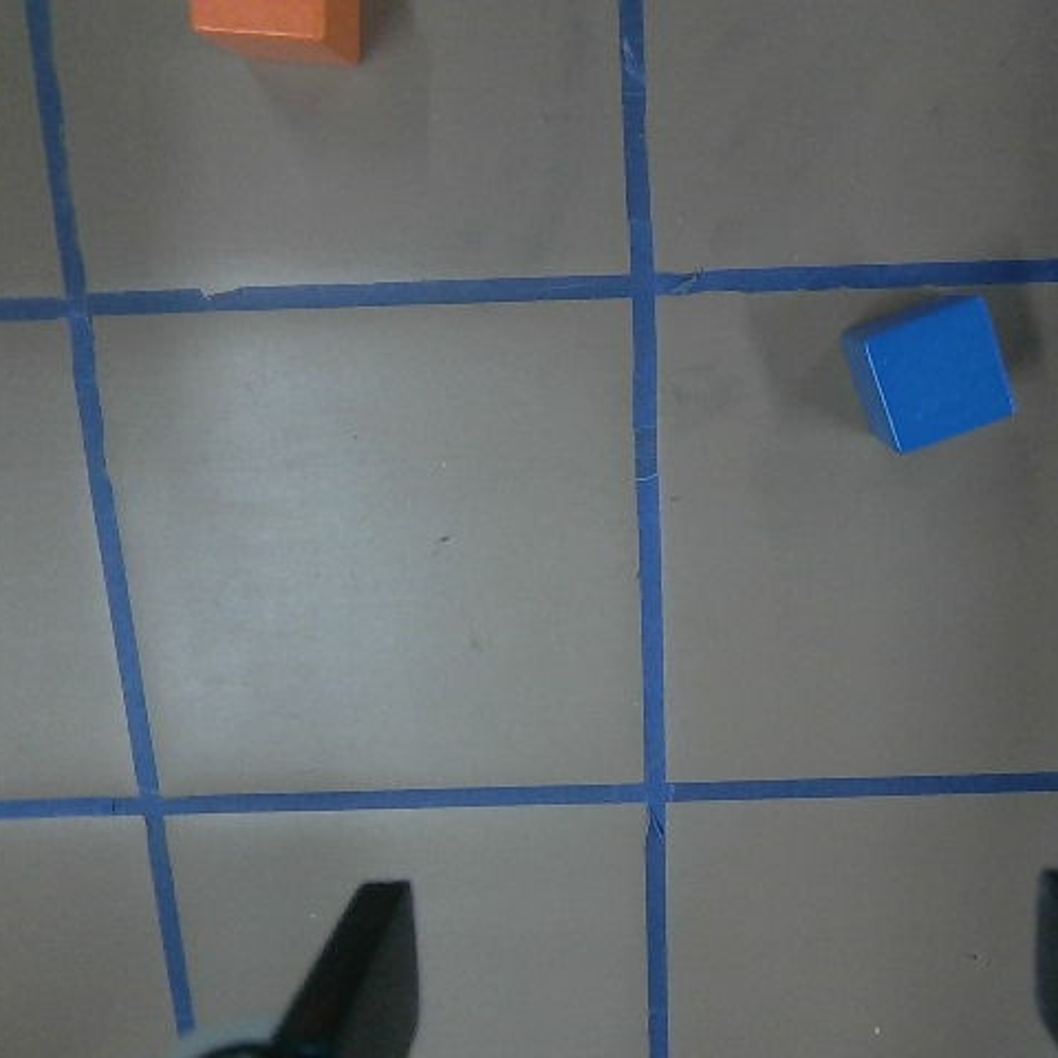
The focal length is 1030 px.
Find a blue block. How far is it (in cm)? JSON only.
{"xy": [926, 364], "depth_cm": 39.8}
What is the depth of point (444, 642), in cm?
48.0
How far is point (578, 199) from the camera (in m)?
0.43
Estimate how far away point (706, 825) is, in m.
0.50
